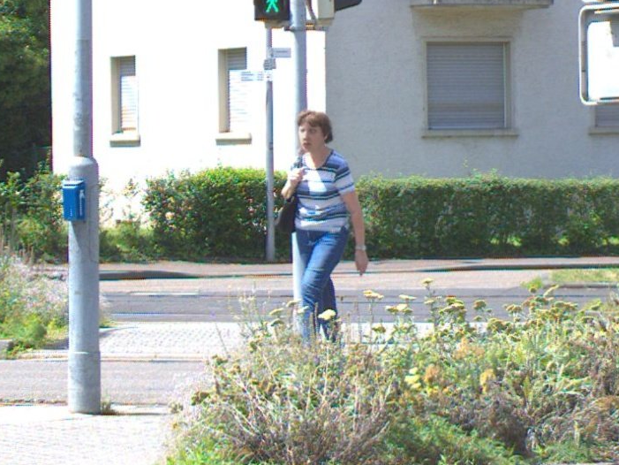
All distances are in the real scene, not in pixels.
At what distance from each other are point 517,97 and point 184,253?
8983 millimetres

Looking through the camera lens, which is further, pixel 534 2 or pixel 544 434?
pixel 534 2

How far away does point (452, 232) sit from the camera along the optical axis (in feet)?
135

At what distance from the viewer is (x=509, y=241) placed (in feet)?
137

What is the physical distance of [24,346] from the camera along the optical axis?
2132 centimetres

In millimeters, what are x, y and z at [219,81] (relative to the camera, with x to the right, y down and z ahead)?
(-1465, -2426, 49027)

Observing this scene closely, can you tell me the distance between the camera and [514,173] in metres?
41.7

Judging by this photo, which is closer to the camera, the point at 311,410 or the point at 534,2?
the point at 311,410

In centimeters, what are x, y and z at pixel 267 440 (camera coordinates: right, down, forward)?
(-18, 86, 1264)

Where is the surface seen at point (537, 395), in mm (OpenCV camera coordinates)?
(1014, 720, 13492)

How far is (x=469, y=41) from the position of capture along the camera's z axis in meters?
46.2

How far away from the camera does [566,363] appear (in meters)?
14.1

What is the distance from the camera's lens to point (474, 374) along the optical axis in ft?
45.9

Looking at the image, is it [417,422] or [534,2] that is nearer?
[417,422]

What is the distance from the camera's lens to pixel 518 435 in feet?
43.3

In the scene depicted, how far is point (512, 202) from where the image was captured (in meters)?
41.8

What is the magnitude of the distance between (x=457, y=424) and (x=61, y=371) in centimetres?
683

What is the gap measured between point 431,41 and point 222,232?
7.17m

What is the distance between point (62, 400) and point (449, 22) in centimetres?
2947

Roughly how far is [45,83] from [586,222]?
609 inches

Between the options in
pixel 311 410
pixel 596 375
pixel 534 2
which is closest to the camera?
pixel 311 410

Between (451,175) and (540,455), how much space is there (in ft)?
91.9

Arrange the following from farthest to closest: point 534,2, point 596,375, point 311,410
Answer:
1. point 534,2
2. point 596,375
3. point 311,410
